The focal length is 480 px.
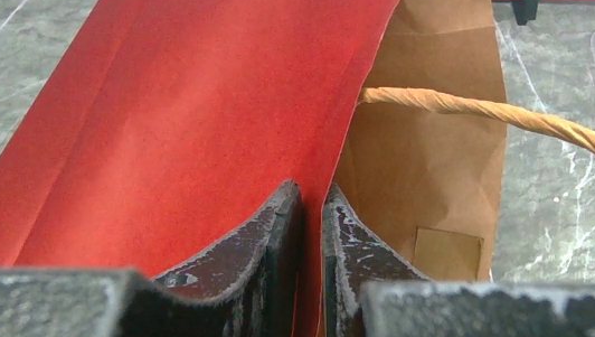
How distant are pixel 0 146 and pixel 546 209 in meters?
0.448

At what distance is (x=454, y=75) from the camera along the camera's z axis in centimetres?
25.0

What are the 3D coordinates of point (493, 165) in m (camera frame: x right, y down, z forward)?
(0.118, -0.002, 0.283)

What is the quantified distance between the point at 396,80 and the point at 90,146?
0.153 metres

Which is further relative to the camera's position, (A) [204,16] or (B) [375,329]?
(A) [204,16]

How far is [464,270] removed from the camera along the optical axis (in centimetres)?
29.4

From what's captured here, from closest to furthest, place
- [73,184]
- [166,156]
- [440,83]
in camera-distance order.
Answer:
[166,156], [73,184], [440,83]

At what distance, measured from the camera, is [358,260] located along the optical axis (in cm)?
8.6

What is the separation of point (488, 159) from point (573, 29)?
28.3 centimetres

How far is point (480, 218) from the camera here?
289 mm

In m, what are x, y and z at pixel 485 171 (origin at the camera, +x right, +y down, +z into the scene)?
(0.114, 0.002, 0.284)

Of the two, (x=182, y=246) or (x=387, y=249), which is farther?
(x=182, y=246)

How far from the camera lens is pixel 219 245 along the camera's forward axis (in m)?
0.096

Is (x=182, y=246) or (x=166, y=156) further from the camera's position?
(x=166, y=156)

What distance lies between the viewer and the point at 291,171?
0.510 ft

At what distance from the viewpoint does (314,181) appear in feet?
0.463

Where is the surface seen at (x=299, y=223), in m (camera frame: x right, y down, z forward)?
(0.001, 0.014, 0.123)

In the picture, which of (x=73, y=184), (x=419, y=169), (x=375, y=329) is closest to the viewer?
(x=375, y=329)

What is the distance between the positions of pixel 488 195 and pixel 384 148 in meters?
0.069

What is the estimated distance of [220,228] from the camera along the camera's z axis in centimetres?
16.3

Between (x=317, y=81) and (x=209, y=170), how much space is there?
0.163ft

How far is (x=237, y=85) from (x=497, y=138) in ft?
0.558

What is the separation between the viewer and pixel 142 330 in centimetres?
3.6
